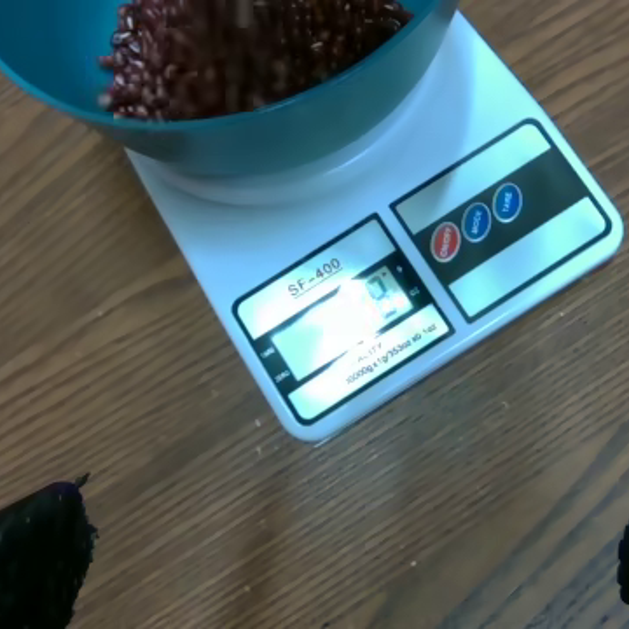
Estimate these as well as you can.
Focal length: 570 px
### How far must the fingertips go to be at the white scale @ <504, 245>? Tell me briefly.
Close to 15 centimeters.

